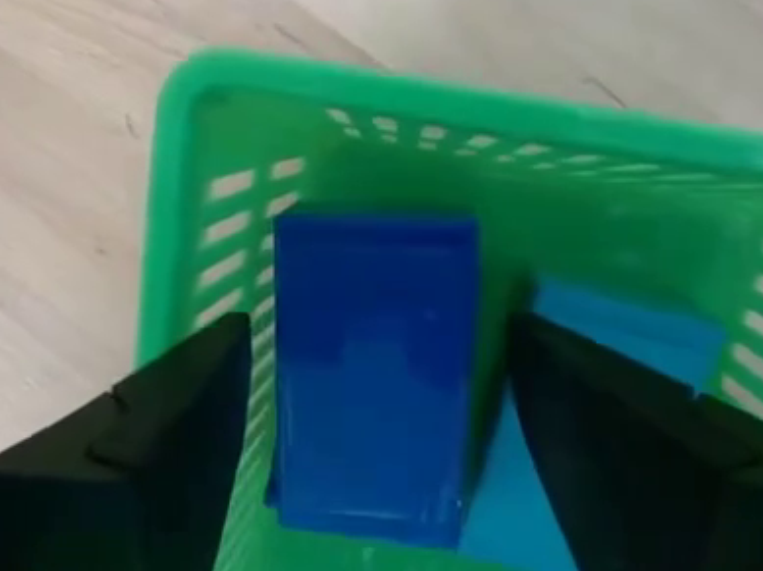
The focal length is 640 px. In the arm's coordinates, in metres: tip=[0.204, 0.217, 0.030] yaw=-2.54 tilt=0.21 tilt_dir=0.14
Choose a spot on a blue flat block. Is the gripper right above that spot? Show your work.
Blue flat block: at (371, 362)
Spot straight below the gripper: (377, 336)
Offset right in the image ≈ -0.001 m
Offset up in the image ≈ -0.004 m
Image right, in the arm's axes = (cos(yaw), sin(yaw)) = (cos(-2.54), sin(-2.54)) = (-0.824, -0.566)
Image up, in the arm's axes = (-sin(yaw), cos(yaw)) = (0.566, -0.824)
Move = offset right × image right + offset up × image up = -0.001 × (-0.824, -0.566) + (-0.004) × (0.566, -0.824) = (-0.001, 0.004) m
Target = tip + move = (0.204, 0.217) + (-0.001, 0.004) = (0.203, 0.221) m
Length of the move = √((-0.001)² + 0.004²) = 0.004 m
Lined up (within 0.02 m)? 0.004 < 0.02, so yes
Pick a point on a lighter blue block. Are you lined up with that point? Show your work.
Lighter blue block: at (636, 340)
Spot straight below the gripper: (377, 336)
Offset right in the image ≈ 0.048 m
Offset up in the image ≈ -0.005 m
Image right, in the arm's axes = (cos(yaw), sin(yaw)) = (cos(-2.54), sin(-2.54)) = (-0.824, -0.566)
Image up, in the arm's axes = (-sin(yaw), cos(yaw)) = (0.566, -0.824)
Move = offset right × image right + offset up × image up = 0.048 × (-0.824, -0.566) + (-0.005) × (0.566, -0.824) = (-0.042, -0.023) m
Target = tip + move = (0.204, 0.217) + (-0.042, -0.023) = (0.162, 0.194) m
Length of the move = √((-0.042)² + (-0.023)²) = 0.048 m
Lined up (within 0.02 m)? 0.048 ≥ 0.02, so no
